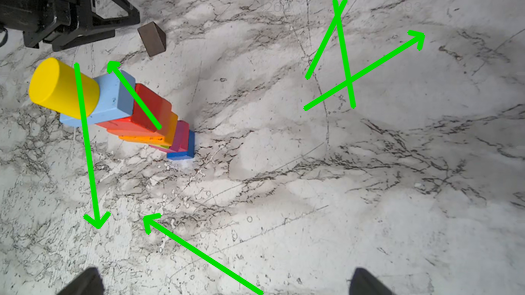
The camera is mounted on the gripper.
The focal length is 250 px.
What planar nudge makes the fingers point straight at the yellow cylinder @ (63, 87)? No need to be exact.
The move is 4 in left and 2 in up.
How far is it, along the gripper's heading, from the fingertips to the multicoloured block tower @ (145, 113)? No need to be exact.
Around 5 in to go.
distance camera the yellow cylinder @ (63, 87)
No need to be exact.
Estimated at 6 in.
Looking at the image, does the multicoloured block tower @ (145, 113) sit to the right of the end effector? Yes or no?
No.
